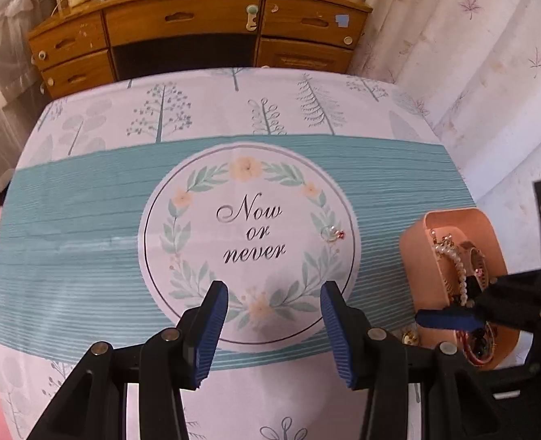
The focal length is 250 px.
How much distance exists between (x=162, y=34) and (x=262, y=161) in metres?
0.69

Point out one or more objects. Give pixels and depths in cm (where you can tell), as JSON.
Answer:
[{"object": "wooden dresser", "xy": [200, 24], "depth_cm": 57.1}, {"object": "floral curtain", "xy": [484, 65]}, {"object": "red stone", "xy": [333, 234], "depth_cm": 23.2}, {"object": "pink tray", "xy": [415, 248], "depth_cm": 20.9}]

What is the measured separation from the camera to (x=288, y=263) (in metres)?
0.21

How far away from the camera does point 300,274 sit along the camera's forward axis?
0.21 metres

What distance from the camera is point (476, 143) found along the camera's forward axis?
37.8 cm

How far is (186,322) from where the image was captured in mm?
87

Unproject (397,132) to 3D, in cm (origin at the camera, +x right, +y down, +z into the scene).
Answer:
(18.9, -13.0, 32.2)

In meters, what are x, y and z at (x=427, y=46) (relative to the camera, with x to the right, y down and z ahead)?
(0.372, -0.414, 0.397)

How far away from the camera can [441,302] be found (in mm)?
171

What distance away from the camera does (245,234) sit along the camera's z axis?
0.22 metres

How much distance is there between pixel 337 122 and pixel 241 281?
23.7 cm

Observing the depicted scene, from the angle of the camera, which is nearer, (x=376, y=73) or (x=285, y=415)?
(x=285, y=415)

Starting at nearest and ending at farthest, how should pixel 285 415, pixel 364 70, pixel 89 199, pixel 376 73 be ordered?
pixel 285 415
pixel 89 199
pixel 376 73
pixel 364 70

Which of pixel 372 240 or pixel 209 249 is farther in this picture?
pixel 372 240

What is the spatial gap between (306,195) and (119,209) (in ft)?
0.62

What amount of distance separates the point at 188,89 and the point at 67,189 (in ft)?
0.68

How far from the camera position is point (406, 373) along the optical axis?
54 millimetres

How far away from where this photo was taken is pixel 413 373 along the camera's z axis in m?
0.06
